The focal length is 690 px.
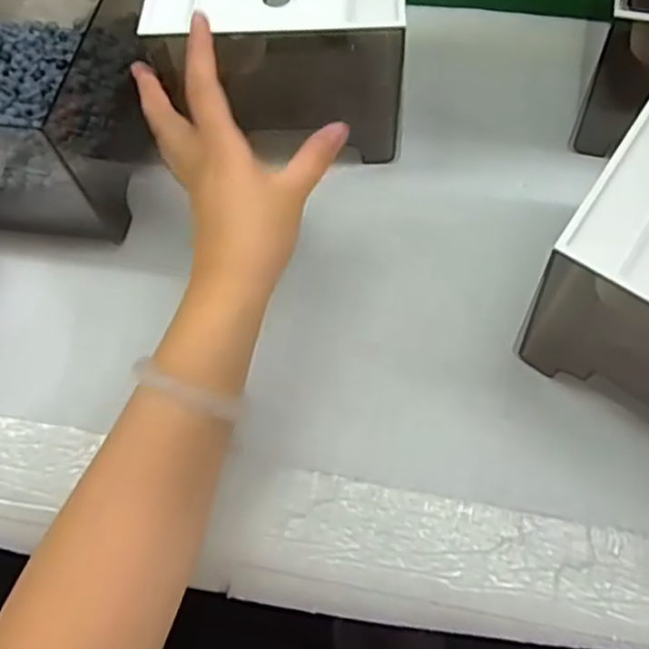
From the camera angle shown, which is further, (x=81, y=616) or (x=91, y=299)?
(x=91, y=299)

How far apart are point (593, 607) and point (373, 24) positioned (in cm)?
34.0

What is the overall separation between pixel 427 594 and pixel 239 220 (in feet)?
0.74

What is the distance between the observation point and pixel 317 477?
0.42 metres

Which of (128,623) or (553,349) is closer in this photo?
(128,623)

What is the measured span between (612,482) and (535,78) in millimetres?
302

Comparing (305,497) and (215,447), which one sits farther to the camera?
(305,497)

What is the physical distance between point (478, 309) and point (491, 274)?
2.7 centimetres

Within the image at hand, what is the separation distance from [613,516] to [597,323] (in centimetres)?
10.5

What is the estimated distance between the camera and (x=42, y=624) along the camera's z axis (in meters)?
0.34

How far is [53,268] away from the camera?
48.6cm

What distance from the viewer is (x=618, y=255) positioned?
31.0 cm

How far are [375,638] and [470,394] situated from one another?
308 mm

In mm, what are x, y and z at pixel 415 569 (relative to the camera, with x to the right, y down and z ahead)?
(50, 126, 402)

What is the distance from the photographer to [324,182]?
1.609 ft

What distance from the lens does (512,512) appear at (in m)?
0.41

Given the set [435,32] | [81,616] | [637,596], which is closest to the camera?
[81,616]

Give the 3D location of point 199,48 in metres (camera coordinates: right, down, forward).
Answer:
(-0.070, -0.155, 0.363)

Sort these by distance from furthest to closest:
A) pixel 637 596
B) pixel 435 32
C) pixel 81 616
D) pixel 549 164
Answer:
pixel 435 32, pixel 549 164, pixel 637 596, pixel 81 616

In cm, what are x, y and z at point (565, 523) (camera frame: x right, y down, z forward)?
(13.5, 10.5, 40.4)

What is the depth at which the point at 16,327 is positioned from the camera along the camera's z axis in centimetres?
47.7

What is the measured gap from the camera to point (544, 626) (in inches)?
15.39

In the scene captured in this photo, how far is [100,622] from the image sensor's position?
13.74 inches
